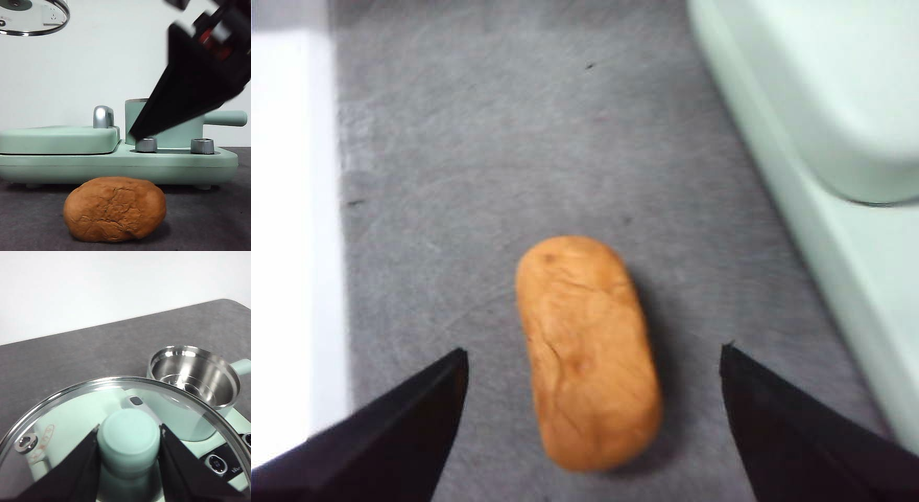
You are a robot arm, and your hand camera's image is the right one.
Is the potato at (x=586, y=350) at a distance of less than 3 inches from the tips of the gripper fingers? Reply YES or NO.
YES
